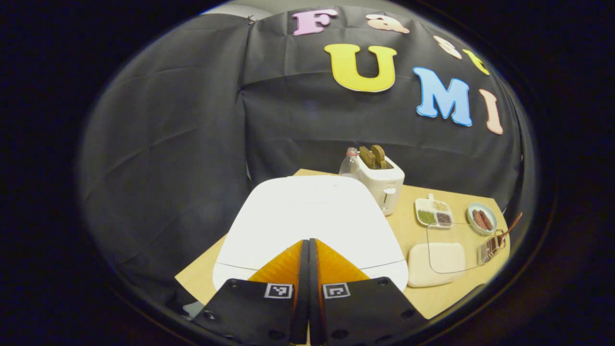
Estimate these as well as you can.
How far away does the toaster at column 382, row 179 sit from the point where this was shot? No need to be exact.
approximately 16 in

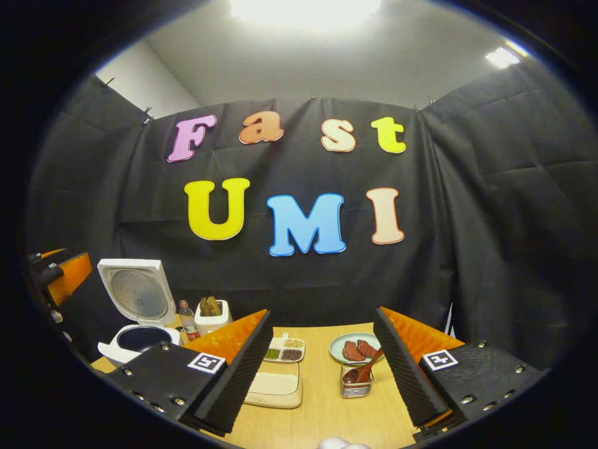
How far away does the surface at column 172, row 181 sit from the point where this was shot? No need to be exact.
approximately 34 in

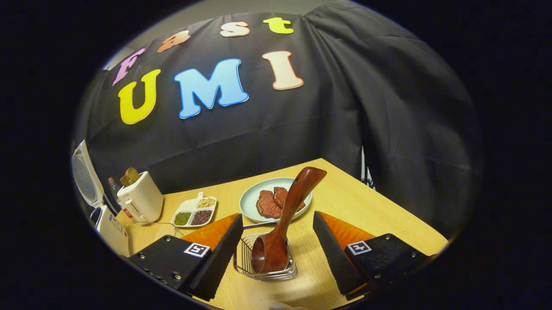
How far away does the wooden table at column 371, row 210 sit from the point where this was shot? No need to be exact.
approximately 10 in

